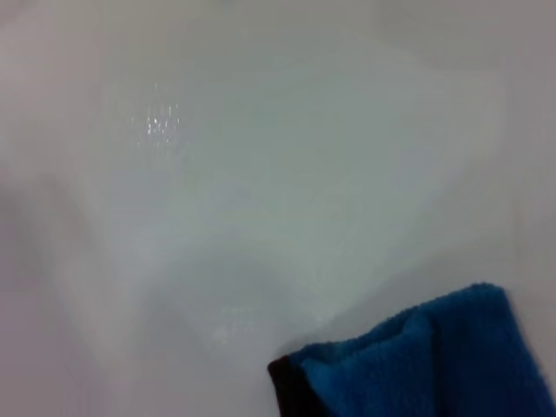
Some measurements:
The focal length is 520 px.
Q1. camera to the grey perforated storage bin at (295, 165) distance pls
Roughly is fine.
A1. not in frame

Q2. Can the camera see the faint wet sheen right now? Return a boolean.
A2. true

